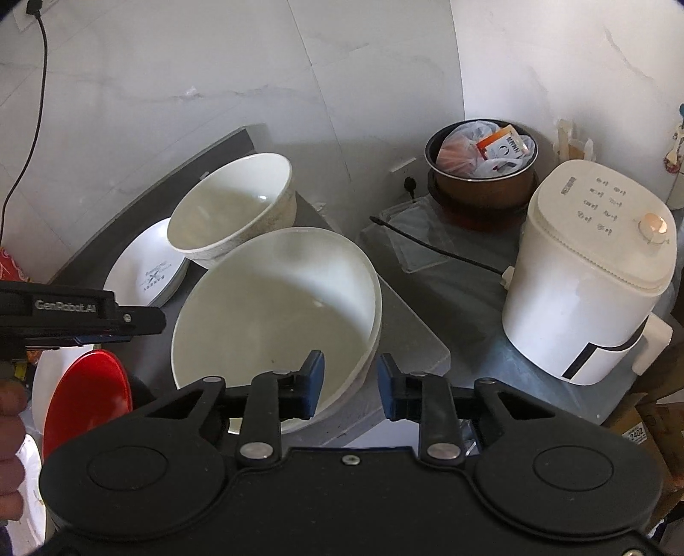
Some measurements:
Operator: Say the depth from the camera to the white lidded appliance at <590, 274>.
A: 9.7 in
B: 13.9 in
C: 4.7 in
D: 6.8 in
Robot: A
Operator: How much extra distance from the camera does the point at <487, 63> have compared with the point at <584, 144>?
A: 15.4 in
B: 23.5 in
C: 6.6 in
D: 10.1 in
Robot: C
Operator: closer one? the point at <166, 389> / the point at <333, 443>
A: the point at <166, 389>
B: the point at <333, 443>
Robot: B
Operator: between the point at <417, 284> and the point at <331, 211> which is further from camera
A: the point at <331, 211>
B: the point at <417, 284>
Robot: A
